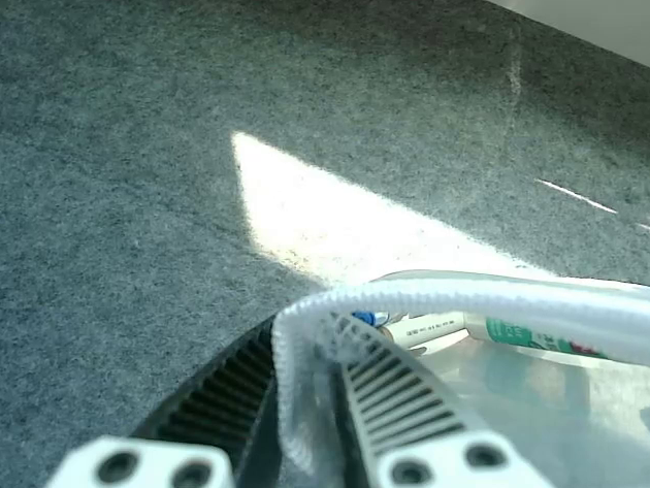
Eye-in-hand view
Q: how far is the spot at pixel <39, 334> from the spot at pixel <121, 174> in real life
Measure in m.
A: They're about 0.095 m apart.
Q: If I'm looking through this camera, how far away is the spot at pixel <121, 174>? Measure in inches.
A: Estimated at 10.5 in.
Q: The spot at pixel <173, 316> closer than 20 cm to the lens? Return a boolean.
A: False
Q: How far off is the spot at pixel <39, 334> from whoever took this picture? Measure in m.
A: Depth: 0.232 m.
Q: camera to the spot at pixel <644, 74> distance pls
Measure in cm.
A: 33.4 cm, roughly.
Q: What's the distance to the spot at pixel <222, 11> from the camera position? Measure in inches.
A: Around 12.5 in.
